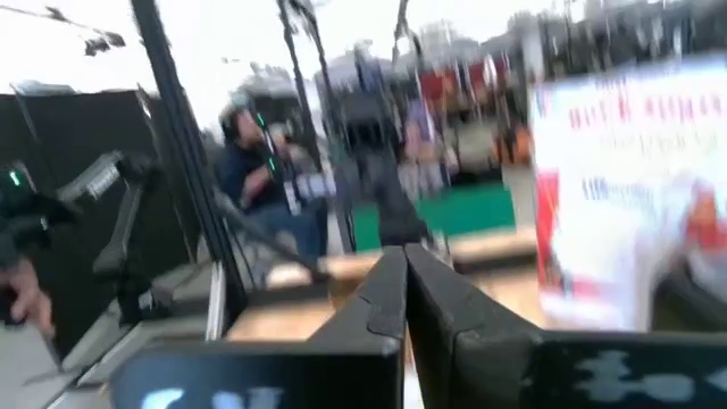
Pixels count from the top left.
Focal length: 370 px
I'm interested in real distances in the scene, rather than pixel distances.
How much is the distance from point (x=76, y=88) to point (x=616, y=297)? 342 cm
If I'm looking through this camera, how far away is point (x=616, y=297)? 46 cm
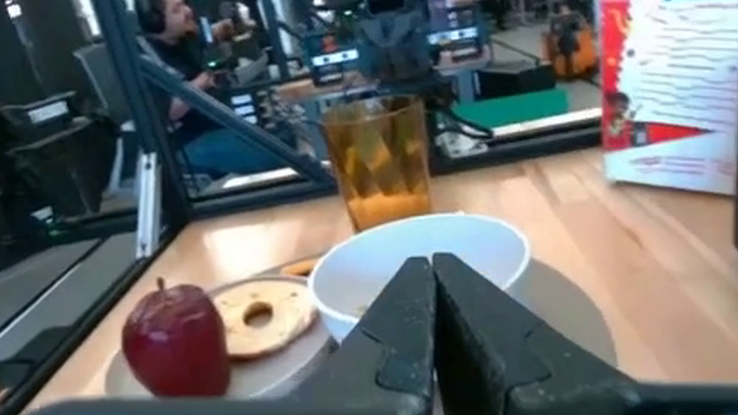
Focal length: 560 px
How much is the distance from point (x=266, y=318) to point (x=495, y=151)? 41 cm
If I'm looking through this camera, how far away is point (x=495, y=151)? 75 cm
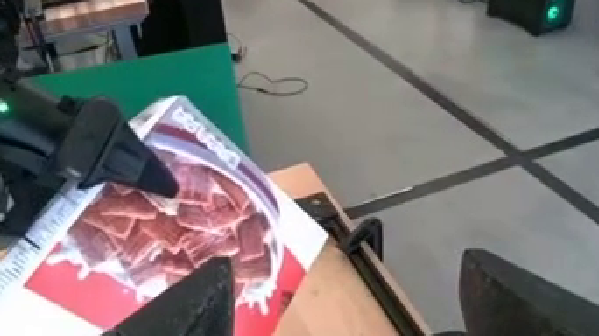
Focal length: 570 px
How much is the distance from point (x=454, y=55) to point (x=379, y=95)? 62 cm
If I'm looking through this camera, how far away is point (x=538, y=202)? 219 cm
